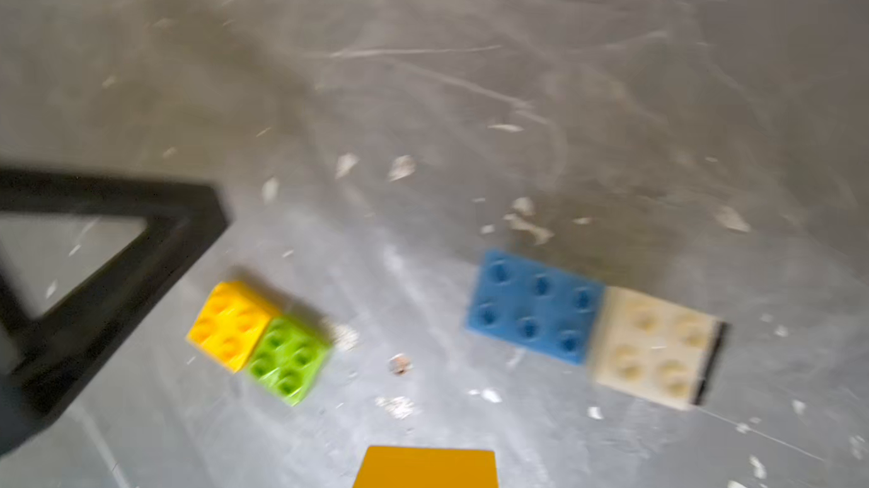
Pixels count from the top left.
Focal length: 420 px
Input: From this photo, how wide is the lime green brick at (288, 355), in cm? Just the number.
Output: 3
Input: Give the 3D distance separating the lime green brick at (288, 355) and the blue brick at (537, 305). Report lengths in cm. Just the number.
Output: 13
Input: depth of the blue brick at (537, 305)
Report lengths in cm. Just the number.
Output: 17
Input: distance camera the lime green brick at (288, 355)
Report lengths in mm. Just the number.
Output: 216
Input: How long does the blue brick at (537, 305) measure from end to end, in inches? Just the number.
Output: 2
